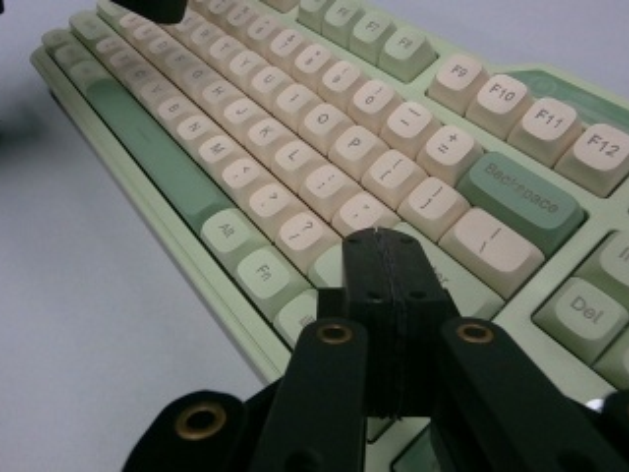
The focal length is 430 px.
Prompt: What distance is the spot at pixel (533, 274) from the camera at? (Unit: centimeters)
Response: 12.4 cm, roughly.

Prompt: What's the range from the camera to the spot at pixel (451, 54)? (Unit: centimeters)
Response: 17.2 cm from the camera.

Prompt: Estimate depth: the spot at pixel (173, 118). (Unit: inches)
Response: Looks like 7.5 in.

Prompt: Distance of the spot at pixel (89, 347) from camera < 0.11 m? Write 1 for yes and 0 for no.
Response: 0

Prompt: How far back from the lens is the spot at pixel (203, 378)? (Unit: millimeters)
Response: Somewhere near 157 mm.

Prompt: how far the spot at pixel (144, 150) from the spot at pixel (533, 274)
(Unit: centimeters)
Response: 16.0 cm

